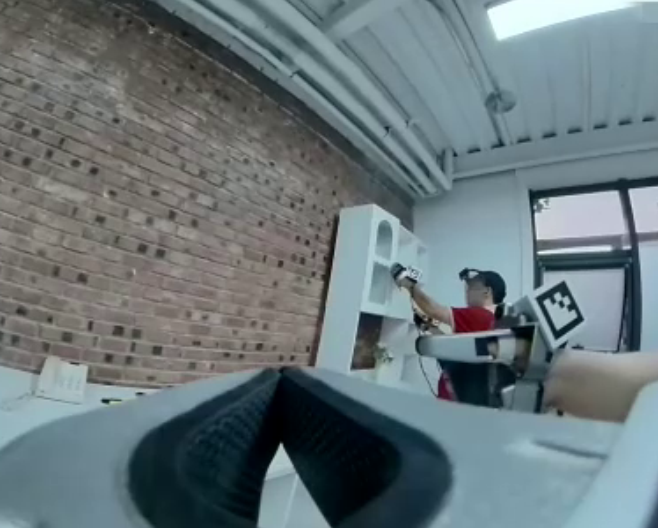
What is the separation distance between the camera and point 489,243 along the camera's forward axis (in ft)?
7.640

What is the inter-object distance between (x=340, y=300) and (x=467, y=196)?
1.843 meters

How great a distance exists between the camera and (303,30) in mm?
1031

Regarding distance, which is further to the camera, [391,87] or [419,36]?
[391,87]

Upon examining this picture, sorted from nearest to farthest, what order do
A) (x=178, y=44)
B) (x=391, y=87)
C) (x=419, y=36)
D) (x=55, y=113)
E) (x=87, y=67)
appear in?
1. (x=55, y=113)
2. (x=87, y=67)
3. (x=178, y=44)
4. (x=419, y=36)
5. (x=391, y=87)

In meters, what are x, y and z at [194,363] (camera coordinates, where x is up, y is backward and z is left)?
(-0.476, -1.100, 0.609)

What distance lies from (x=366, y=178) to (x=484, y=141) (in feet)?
4.268

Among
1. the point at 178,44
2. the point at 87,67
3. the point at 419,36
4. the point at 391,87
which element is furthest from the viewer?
the point at 391,87

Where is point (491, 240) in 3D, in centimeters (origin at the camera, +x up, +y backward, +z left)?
(19.8, -232.1, -150.4)

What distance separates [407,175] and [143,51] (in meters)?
2.234

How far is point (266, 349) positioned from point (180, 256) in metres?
0.702

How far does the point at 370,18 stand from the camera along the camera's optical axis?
1.101m

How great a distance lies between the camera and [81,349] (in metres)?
0.734

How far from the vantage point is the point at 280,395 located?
10.6 cm

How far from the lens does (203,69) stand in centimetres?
105.9

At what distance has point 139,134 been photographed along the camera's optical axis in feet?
2.852

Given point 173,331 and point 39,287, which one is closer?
point 39,287

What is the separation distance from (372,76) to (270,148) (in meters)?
1.045

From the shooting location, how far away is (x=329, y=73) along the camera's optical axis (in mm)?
1359

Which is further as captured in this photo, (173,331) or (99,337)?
(173,331)

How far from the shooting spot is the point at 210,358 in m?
1.162

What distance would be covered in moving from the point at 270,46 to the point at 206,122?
0.642 meters

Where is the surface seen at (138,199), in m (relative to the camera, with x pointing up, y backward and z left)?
(0.258, -0.892, 0.774)
